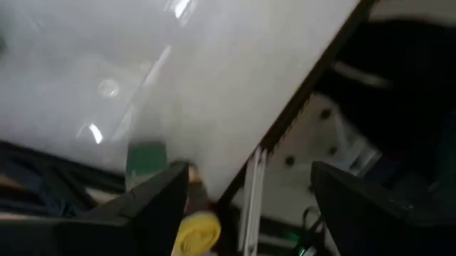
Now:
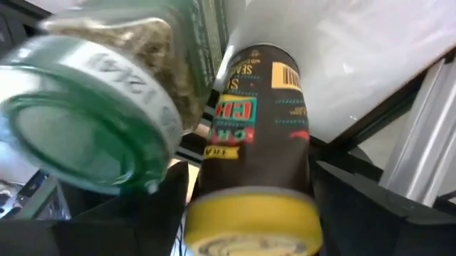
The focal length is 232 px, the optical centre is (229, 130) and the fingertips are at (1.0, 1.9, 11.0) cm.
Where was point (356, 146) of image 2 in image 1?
[230, 201]
